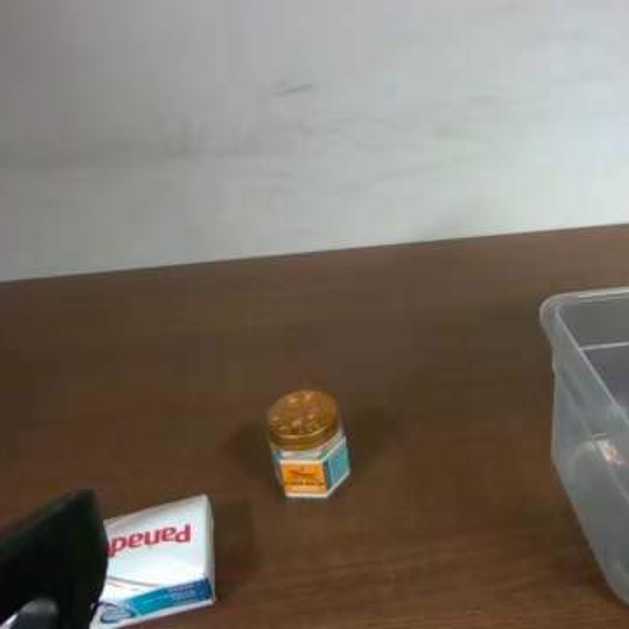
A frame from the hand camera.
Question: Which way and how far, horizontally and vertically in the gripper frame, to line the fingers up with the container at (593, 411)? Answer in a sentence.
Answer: The gripper should go 8.4 centimeters right and 6.2 centimeters down.

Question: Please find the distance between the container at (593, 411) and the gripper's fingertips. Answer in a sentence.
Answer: I'd put it at 15.6 centimeters.

